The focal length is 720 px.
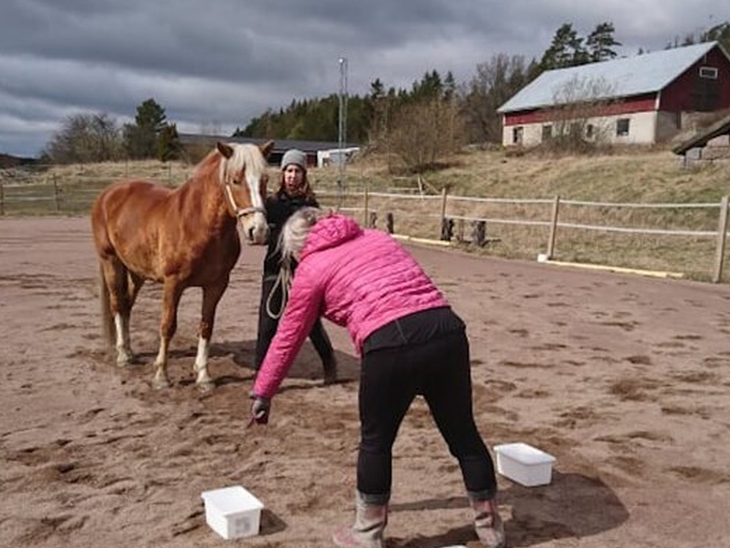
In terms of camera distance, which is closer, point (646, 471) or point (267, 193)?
point (646, 471)

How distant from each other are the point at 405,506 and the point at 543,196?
880 inches

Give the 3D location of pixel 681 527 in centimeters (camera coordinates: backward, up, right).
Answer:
(-338, -119, 149)

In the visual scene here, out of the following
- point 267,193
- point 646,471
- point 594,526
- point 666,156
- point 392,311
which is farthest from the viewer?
point 666,156

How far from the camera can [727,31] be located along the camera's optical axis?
72286 mm

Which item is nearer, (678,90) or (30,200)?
(30,200)

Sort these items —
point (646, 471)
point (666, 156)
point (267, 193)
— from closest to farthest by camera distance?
1. point (646, 471)
2. point (267, 193)
3. point (666, 156)

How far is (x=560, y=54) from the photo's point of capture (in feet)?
244

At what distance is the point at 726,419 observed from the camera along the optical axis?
498 centimetres

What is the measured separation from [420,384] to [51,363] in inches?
178

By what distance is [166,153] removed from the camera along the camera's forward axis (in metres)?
55.3

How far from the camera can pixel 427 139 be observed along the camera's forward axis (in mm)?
36030

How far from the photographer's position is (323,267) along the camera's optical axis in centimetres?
282

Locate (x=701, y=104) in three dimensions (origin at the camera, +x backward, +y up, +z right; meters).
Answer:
(-41.87, 9.65, 19.22)

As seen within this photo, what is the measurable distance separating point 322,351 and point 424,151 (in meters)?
31.3

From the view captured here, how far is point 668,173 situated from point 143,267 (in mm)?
19962

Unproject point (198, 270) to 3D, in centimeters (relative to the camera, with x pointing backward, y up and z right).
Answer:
(-543, 2, -125)

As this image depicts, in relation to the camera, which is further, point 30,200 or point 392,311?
point 30,200

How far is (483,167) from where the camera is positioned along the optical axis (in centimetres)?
3406

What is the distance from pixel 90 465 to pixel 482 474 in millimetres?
2308

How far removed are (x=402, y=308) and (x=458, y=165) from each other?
3539 cm

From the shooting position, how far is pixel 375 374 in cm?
270

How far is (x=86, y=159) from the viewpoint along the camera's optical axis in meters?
65.3
